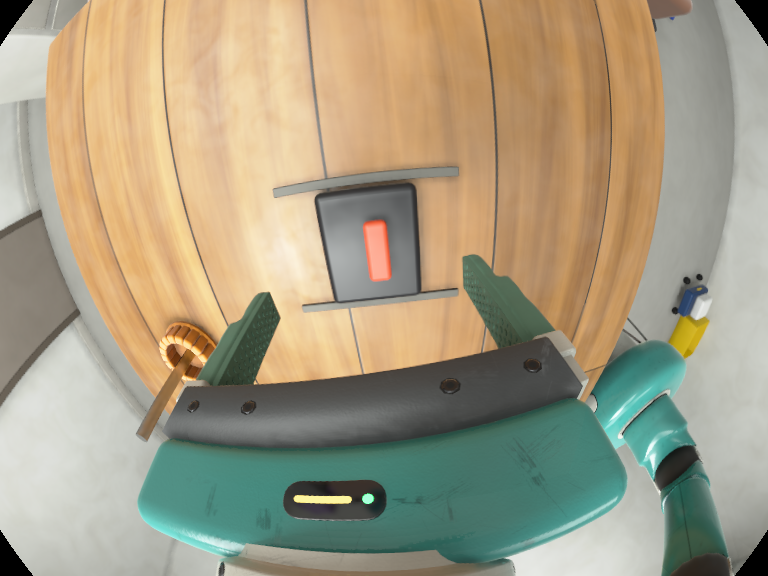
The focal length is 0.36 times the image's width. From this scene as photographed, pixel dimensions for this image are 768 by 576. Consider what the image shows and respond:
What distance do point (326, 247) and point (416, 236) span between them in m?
0.073

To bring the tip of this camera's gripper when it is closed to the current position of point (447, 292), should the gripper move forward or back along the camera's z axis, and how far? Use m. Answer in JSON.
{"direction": "forward", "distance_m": 0.100}

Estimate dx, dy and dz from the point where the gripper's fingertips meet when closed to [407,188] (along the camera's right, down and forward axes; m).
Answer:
(0.028, -0.075, 0.042)

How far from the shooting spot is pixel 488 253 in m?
0.238

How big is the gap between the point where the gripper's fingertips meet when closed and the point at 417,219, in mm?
86

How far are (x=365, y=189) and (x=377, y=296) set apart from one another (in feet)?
0.303

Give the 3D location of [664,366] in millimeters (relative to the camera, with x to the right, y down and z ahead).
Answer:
(593, 166, 341)

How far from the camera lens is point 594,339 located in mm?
309

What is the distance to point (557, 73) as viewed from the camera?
153mm

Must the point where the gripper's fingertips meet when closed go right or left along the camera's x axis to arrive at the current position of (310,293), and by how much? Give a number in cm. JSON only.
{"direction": "left", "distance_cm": 5.9}

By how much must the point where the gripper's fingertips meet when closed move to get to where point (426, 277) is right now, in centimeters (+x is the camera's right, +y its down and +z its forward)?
(4.9, -1.0, 9.5)

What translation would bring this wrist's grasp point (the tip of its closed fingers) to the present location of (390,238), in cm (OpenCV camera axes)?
(1.5, -4.0, 6.1)

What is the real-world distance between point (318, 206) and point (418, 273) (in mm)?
99

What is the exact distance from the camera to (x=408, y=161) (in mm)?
197

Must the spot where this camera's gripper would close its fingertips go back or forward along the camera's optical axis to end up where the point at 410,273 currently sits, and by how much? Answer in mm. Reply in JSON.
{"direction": "forward", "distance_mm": 77}

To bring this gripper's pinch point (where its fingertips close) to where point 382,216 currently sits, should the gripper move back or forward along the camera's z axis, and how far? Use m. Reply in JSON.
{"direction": "forward", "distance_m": 0.052}

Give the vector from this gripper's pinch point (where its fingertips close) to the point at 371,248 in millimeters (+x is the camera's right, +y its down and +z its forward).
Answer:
(1, -30, 54)

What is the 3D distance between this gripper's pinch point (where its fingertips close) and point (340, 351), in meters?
0.155

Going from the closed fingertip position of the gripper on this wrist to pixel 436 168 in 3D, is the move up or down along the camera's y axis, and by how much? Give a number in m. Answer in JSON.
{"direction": "up", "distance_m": 0.093}

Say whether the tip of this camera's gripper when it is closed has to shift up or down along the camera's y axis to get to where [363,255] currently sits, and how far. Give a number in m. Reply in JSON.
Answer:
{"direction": "up", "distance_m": 0.027}
